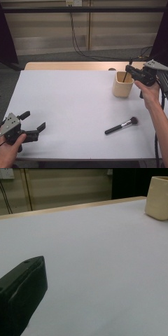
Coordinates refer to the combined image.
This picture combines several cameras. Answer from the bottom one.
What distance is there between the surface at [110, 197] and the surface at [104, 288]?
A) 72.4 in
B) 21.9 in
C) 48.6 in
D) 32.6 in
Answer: A) 72.4 in
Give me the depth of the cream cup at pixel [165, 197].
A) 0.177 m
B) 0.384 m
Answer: B) 0.384 m
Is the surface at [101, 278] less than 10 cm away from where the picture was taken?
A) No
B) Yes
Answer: A) No
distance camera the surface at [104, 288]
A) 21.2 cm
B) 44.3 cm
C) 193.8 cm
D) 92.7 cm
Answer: A) 21.2 cm
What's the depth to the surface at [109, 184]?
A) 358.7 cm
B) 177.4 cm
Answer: B) 177.4 cm
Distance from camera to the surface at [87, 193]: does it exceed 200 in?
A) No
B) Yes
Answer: A) No
